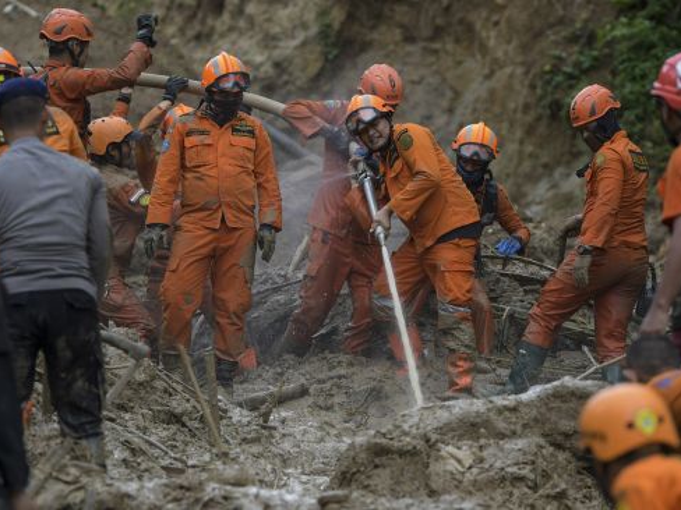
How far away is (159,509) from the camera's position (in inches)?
417

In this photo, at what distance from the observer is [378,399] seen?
17601 mm

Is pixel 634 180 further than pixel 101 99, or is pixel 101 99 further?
pixel 101 99

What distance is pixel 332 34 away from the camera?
28556 millimetres

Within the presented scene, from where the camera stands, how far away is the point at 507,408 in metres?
12.4

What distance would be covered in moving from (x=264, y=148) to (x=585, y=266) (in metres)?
2.88

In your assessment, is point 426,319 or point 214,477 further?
point 426,319

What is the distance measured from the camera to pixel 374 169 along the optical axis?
58.2 feet

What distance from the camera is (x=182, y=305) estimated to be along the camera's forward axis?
17.0 metres

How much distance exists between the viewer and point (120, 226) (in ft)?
61.9

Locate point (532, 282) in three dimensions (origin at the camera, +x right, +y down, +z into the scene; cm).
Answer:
(156, 22, 1949)

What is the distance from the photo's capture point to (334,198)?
1911 centimetres

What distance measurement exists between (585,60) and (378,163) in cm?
887

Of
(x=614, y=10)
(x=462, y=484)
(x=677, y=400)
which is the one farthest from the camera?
(x=614, y=10)

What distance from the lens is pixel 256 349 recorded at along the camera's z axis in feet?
64.8

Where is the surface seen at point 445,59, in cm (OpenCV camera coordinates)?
(125, -232, 2843)

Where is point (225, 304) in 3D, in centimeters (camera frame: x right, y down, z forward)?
(-82, 35, 1713)

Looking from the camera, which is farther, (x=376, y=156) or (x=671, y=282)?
(x=376, y=156)

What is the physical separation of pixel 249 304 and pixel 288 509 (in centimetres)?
669

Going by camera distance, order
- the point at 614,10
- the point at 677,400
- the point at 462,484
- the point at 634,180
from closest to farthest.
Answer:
1. the point at 677,400
2. the point at 462,484
3. the point at 634,180
4. the point at 614,10

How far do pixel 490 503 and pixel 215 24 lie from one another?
19.3 meters

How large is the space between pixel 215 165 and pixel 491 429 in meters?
5.44

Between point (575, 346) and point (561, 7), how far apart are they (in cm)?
883
